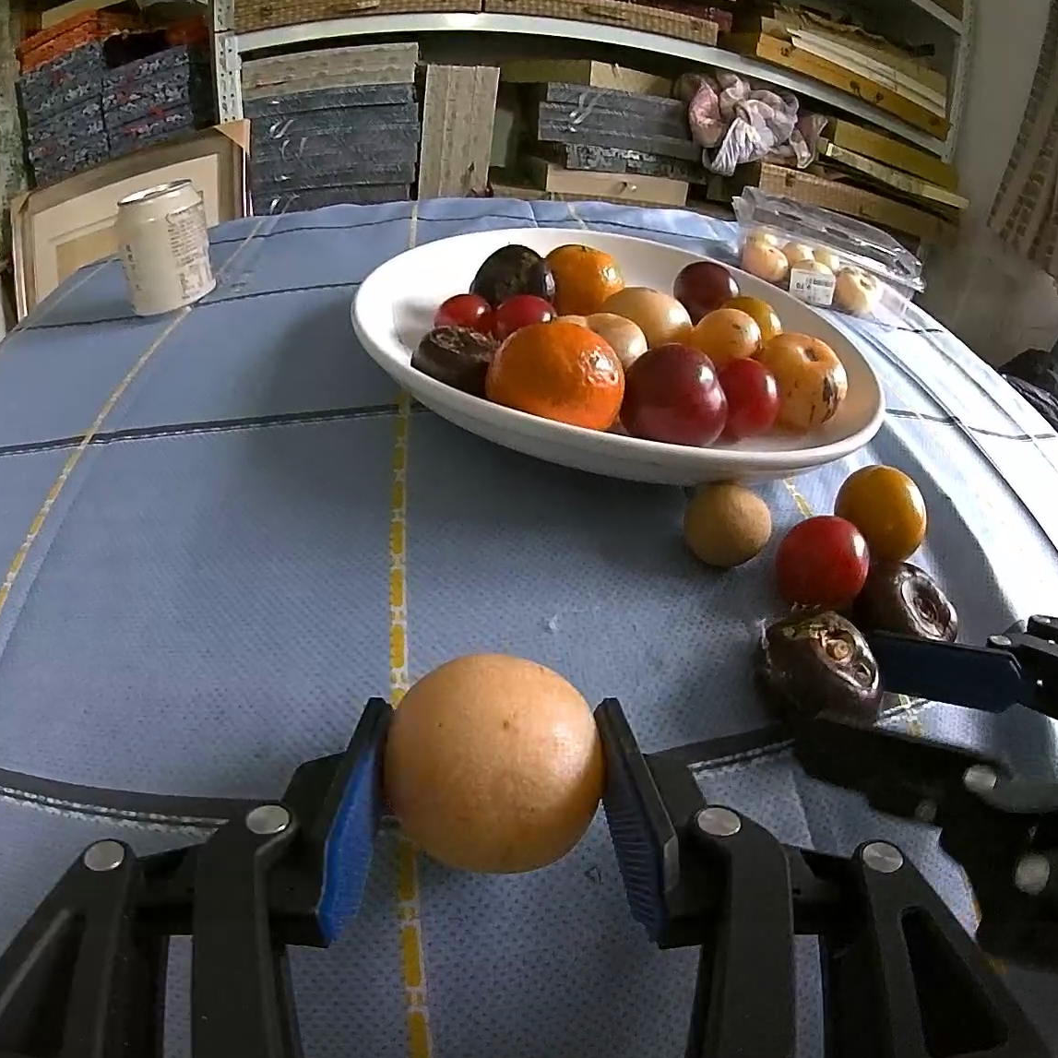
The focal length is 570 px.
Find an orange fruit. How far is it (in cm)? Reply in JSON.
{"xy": [562, 372], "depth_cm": 16.5}
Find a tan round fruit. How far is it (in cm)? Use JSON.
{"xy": [494, 767], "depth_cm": 9.3}
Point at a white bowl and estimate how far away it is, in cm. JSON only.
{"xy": [398, 301], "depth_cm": 25.2}
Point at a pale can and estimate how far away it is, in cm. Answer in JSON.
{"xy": [161, 221], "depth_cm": 26.0}
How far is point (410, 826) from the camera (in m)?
0.098
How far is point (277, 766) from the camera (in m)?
0.128
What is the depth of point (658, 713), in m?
0.143
